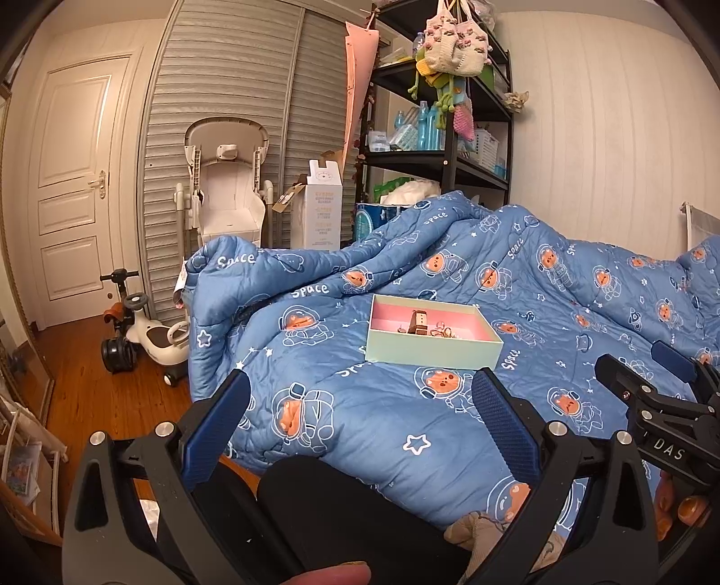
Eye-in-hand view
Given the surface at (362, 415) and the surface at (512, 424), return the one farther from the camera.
The surface at (362, 415).

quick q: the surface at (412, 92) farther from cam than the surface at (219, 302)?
Yes.

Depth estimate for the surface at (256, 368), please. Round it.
0.36 m.

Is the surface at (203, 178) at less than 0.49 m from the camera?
No.

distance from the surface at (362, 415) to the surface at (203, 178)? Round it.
1.43 m.

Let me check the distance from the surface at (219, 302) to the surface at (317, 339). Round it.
0.17 m.

